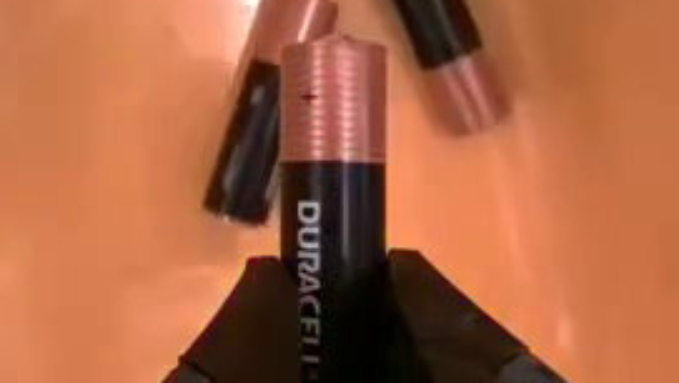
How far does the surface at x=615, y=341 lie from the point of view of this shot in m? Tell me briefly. Somewhere near 0.195 m.
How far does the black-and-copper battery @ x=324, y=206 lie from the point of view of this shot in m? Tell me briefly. Somewhere near 0.098 m.
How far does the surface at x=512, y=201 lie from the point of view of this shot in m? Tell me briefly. Somewhere near 0.189 m.
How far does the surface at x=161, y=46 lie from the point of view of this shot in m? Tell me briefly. Somewhere near 0.164 m.
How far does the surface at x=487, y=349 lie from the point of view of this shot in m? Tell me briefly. Somewhere near 0.080 m.
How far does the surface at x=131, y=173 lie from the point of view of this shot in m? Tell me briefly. Somewhere near 0.167 m.
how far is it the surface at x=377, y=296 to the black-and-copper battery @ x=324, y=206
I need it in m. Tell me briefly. Just about 0.012 m.
